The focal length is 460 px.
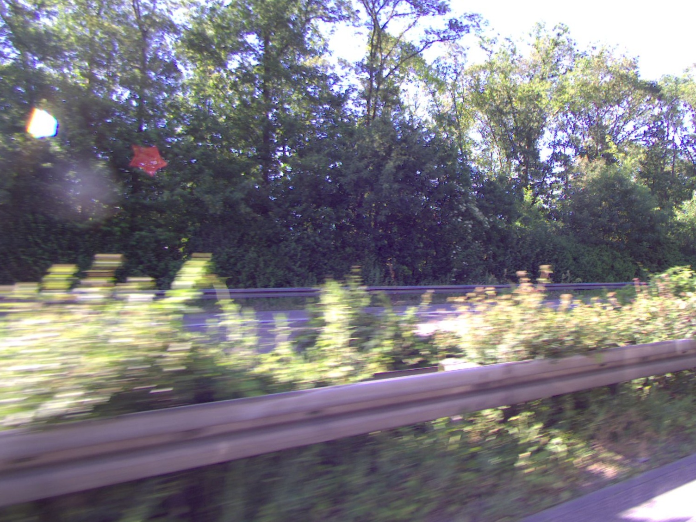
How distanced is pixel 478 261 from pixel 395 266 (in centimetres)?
514

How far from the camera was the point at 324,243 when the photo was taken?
20.3 metres

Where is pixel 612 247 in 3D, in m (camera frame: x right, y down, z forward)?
(17.91, -0.89, 29.47)

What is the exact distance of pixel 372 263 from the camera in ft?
71.1

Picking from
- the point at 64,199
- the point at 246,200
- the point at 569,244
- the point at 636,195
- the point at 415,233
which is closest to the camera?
the point at 64,199

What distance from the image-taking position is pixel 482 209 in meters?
24.2

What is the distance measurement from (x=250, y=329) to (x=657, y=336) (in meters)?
9.00

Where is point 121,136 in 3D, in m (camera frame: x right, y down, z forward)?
(-8.77, -4.67, 18.54)

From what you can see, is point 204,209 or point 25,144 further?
point 204,209

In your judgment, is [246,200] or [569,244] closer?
[246,200]

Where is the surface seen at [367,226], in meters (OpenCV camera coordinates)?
(0.93, -1.54, 21.35)

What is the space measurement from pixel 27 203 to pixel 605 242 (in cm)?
3145

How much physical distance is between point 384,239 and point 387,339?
698 inches

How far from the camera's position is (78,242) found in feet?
54.1

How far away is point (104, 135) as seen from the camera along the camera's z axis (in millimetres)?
17515

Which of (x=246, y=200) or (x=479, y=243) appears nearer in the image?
(x=246, y=200)

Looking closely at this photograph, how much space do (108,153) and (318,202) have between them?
8.37m

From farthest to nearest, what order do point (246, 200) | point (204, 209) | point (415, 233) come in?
point (415, 233)
point (246, 200)
point (204, 209)

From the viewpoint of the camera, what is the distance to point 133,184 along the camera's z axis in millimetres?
19228

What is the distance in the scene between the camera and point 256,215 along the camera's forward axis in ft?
62.1

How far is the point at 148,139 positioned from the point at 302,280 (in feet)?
27.1

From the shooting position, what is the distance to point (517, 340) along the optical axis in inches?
130

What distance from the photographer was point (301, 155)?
21948 millimetres
